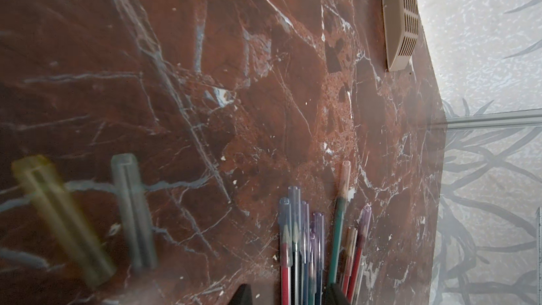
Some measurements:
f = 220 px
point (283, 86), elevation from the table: 0 inches.
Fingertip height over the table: 2 inches.
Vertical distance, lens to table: 5 inches.
